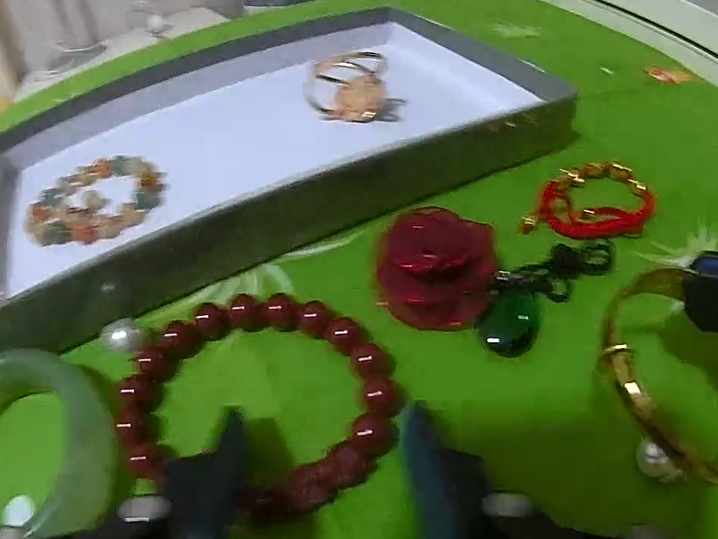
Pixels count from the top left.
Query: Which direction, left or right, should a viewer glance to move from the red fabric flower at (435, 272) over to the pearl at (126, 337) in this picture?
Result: Left.
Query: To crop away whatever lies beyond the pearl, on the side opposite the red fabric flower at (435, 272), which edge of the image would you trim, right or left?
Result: Left.
